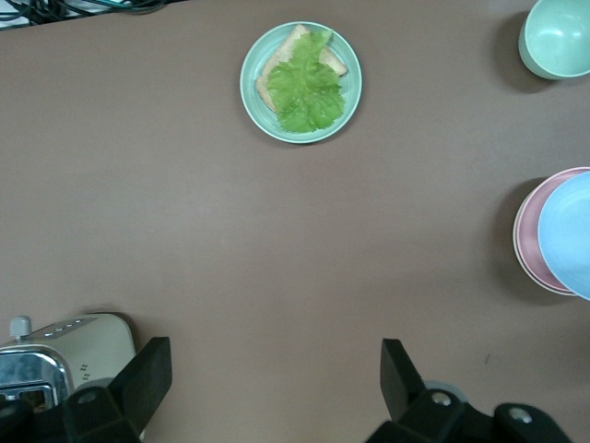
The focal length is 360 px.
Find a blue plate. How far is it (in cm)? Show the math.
Location: (564, 221)
Opposite edges: (564, 182), (564, 285)
Apparent size = 285 - 182 = 103 px
Real size ≈ 16.6 cm
Distance from the camera = focal length × real size / apparent size = 360 × 16.6 / 103 = 58.0 cm
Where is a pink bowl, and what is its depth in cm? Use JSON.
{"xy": [529, 256], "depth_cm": 58.2}
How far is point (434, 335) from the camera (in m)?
0.608
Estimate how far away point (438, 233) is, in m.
0.606
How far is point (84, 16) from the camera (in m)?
0.627
